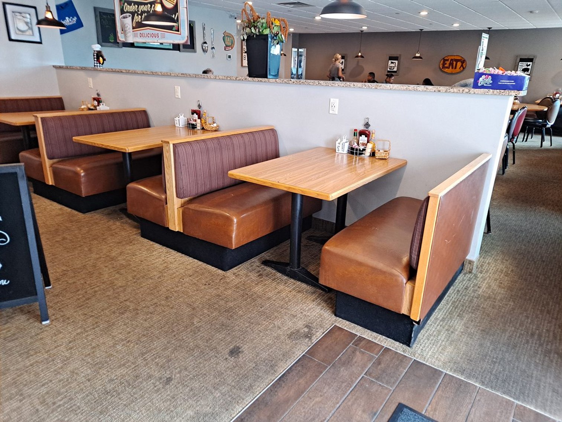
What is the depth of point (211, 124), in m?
4.137
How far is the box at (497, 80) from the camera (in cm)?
270.6
